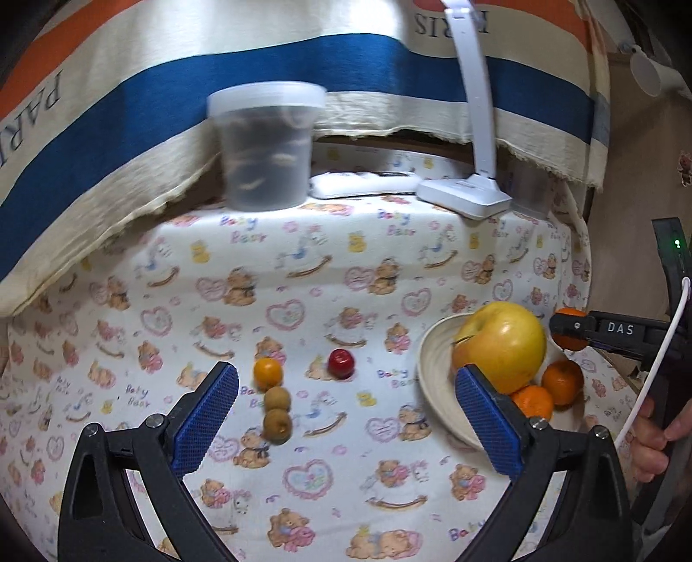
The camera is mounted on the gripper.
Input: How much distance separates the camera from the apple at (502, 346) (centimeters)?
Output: 17.3 cm.
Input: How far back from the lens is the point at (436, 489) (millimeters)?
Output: 145 mm.
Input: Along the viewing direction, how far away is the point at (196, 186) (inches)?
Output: 8.5 in.
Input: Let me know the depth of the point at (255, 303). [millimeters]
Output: 229 mm.
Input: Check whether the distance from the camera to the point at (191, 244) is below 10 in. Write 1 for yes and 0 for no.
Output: 1
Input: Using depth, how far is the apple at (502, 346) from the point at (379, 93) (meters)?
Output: 0.245 m.
